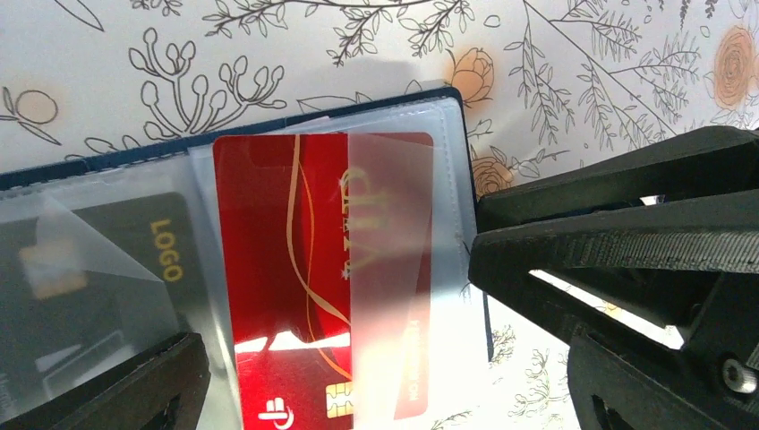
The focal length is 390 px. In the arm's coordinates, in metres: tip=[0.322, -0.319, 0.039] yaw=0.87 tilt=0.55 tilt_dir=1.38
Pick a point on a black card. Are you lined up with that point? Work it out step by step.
Black card: pixel (98, 287)
Where the gripper would land: (360, 326)
Gap right in the picture ≈ -0.061 m
Gap up in the picture ≈ 0.020 m
Picture right, in the arm's axes = (cos(yaw), sin(yaw)) = (cos(0.87), sin(0.87)) = (0.645, 0.764)
Picture up, in the arm's axes = (-sin(yaw), cos(yaw)) = (-0.764, 0.645)
Move = gap right × picture right + gap up × picture up = -0.061 × (0.645, 0.764) + 0.020 × (-0.764, 0.645) = (-0.055, -0.034) m
Target = tip + move = (0.322, -0.319) + (-0.055, -0.034) = (0.267, -0.353) m
Length of the move = √((-0.055)² + (-0.034)²) = 0.065 m
Lined up (within 0.02 m)? 0.065 ≥ 0.02, so no
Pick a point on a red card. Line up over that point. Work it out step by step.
Red card: pixel (304, 269)
Where the gripper would land: (360, 326)
Gap right in the picture ≈ -0.015 m
Gap up in the picture ≈ 0.020 m
Picture right, in the arm's axes = (cos(yaw), sin(yaw)) = (cos(0.87), sin(0.87)) = (0.645, 0.764)
Picture up, in the arm's axes = (-sin(yaw), cos(yaw)) = (-0.764, 0.645)
Move = gap right × picture right + gap up × picture up = -0.015 × (0.645, 0.764) + 0.020 × (-0.764, 0.645) = (-0.025, 0.001) m
Target = tip + move = (0.322, -0.319) + (-0.025, 0.001) = (0.297, -0.318) m
Length of the move = √((-0.025)² + 0.001²) = 0.025 m
Lined up already (within 0.02 m)? 0.025 ≥ 0.02, so no
